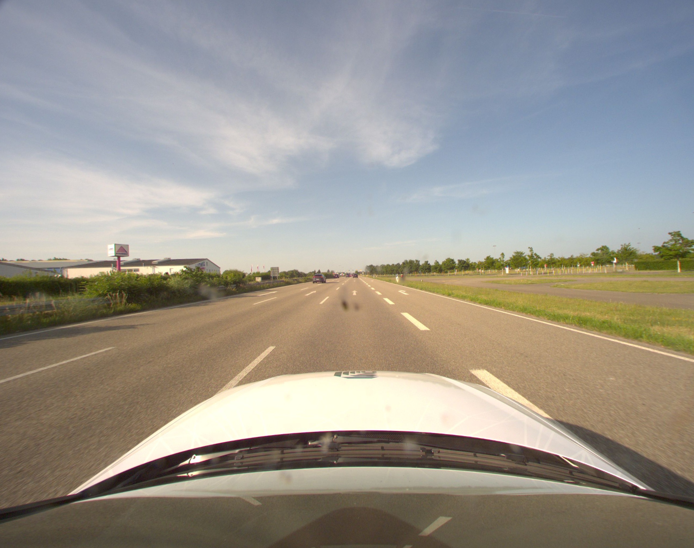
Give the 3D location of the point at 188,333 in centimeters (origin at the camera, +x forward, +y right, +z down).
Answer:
(690, -433, 160)

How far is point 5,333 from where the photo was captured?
7.05m

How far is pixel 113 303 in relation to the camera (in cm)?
1075

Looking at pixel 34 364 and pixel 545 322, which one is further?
pixel 545 322

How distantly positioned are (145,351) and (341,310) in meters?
6.61

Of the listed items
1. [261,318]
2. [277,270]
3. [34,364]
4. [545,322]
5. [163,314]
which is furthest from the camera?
[277,270]

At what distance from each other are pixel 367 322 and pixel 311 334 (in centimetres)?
211

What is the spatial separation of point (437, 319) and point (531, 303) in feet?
21.4

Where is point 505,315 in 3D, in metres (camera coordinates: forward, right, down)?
(9.05, 5.35, 1.47)

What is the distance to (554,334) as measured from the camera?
20.4 ft

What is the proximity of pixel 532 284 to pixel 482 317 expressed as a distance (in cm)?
3095

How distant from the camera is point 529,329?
6.79 meters

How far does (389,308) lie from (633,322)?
748 cm

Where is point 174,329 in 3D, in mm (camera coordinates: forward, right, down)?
(7338, -5023, 1602)

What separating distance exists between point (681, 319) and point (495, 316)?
16.1 feet

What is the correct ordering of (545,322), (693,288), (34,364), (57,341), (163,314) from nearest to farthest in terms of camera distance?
(34,364) → (57,341) → (545,322) → (163,314) → (693,288)

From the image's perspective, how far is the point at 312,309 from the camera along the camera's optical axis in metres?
11.1

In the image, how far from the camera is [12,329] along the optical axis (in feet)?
24.0

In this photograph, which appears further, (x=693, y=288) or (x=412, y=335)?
(x=693, y=288)

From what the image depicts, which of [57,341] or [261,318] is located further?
[261,318]

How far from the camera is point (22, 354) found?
5156 millimetres

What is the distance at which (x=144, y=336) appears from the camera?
21.6ft

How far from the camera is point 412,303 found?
12509 mm
